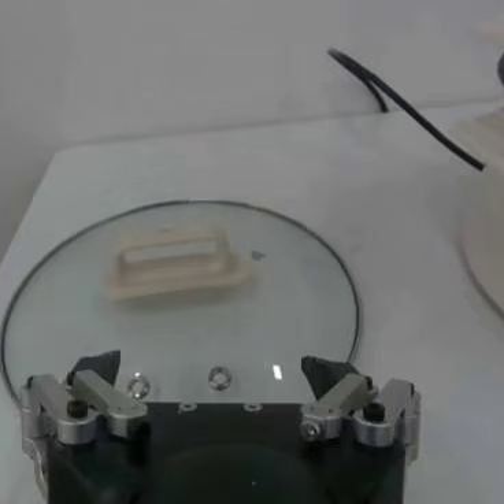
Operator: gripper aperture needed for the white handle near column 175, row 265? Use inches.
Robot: 1.7 inches
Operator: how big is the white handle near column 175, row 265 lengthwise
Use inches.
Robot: 3.7 inches
